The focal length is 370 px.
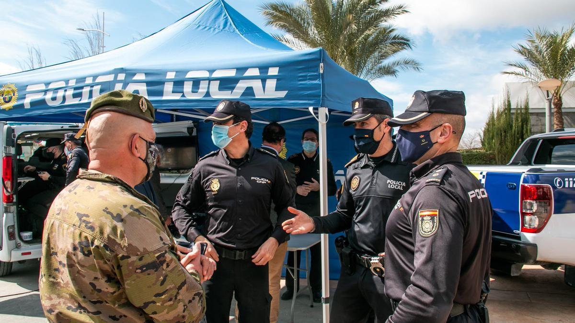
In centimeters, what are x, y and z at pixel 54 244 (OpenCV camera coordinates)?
(-75, 27, 119)

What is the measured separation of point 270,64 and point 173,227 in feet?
9.70

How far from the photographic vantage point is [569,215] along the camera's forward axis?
3.42m

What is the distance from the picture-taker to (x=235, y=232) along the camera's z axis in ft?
8.34

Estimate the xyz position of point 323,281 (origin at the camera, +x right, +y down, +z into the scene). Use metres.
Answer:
(0.29, 0.96, 2.96)

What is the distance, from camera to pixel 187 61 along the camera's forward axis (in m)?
3.11

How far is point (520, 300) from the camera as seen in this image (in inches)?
179

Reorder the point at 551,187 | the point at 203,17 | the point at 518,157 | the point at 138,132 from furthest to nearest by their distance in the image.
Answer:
the point at 518,157 → the point at 203,17 → the point at 551,187 → the point at 138,132

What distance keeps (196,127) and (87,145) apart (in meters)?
4.13

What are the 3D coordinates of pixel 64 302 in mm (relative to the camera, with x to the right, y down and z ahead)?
(-694, 441, 1154)

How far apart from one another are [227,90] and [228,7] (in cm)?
175

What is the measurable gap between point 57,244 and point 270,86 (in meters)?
1.91

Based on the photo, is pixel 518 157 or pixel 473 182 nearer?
pixel 473 182

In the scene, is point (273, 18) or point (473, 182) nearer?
point (473, 182)

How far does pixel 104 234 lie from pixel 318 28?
1370 centimetres

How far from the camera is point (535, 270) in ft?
19.0

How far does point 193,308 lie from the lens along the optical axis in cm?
129

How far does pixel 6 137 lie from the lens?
14.4 feet

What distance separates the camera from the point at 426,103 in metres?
1.65

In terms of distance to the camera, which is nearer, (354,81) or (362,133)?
(362,133)

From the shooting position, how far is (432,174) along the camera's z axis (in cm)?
152

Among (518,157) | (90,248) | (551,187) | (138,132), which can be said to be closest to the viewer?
(90,248)

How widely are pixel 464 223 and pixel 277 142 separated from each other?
2739mm
